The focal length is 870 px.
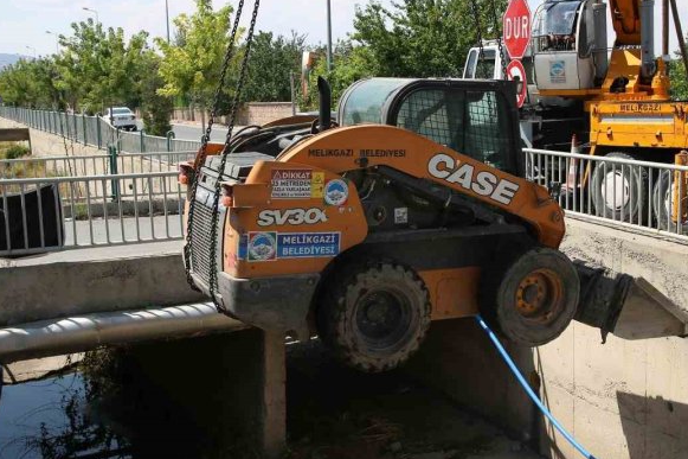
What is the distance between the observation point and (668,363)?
8889 mm

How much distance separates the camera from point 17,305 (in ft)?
32.3

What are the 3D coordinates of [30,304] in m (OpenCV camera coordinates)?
(-3.49, 0.83, 9.93)

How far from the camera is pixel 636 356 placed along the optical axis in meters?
9.38

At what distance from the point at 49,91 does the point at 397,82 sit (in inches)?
2003

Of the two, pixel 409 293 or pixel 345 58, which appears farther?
pixel 345 58

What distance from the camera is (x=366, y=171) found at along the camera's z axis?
5.89 metres

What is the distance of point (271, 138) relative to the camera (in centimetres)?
695

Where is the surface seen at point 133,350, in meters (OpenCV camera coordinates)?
(-3.81, 2.19, 16.01)

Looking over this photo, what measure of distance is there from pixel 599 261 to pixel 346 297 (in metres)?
4.96

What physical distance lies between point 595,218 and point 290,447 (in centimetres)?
501

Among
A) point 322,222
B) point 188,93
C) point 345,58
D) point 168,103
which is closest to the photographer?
point 322,222

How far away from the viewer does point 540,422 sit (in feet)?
38.1

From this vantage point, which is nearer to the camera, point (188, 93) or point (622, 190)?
point (622, 190)

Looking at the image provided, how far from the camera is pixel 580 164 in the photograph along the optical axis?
35.8ft

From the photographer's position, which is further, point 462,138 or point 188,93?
point 188,93

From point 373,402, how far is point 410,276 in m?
8.38

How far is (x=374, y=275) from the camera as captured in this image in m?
5.84

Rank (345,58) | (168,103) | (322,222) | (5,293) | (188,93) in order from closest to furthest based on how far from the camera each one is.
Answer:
(322,222), (5,293), (188,93), (345,58), (168,103)

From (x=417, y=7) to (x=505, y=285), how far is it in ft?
68.1

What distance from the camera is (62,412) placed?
14.5 m

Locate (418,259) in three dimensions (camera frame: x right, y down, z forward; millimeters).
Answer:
(539, 213, 6282)

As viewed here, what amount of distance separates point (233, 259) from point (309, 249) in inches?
19.2
